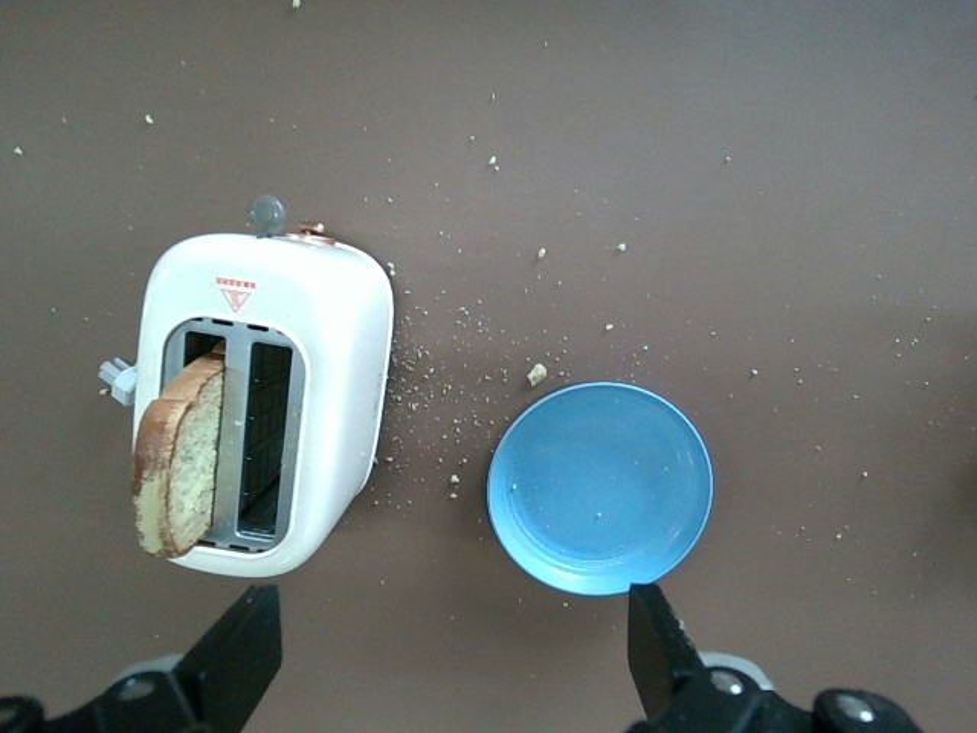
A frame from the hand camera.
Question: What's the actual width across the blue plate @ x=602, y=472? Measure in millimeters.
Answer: I'd estimate 195mm.

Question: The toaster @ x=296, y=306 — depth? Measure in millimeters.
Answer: Depth: 351mm.

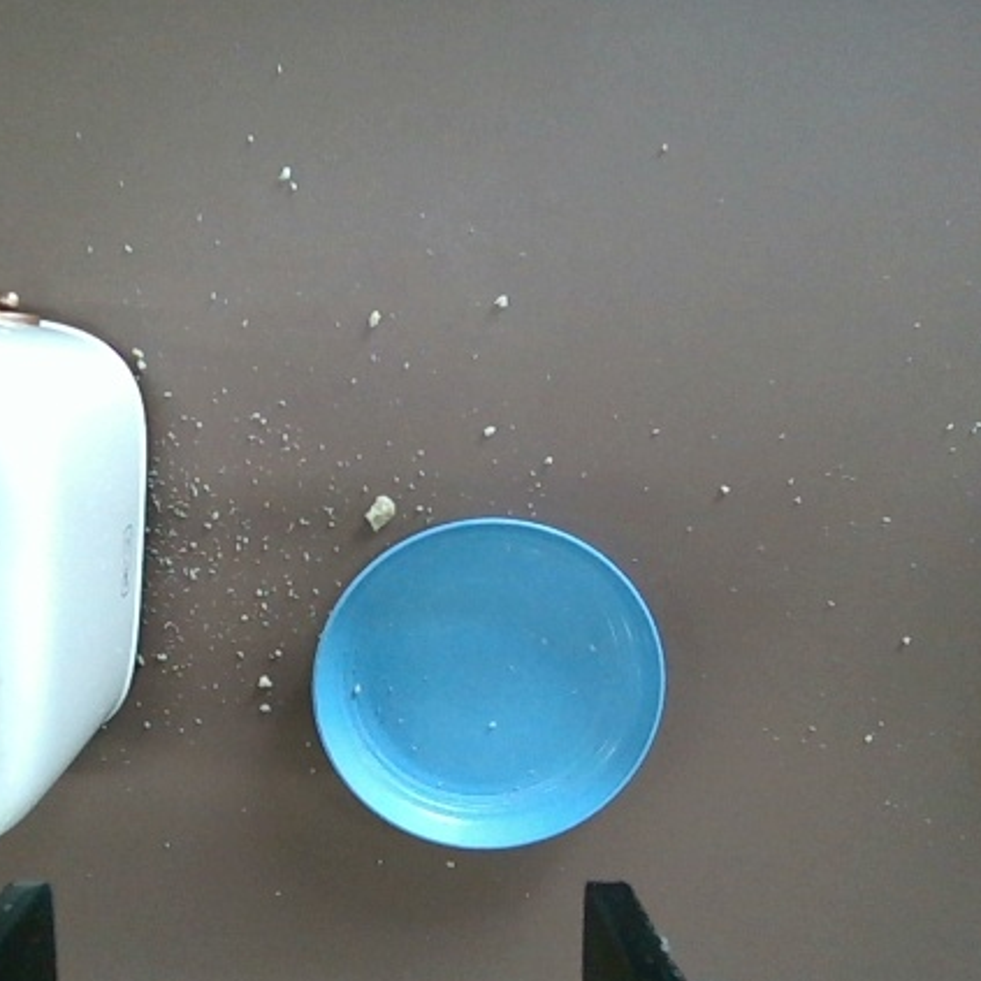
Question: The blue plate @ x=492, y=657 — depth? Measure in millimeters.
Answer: Depth: 519mm.

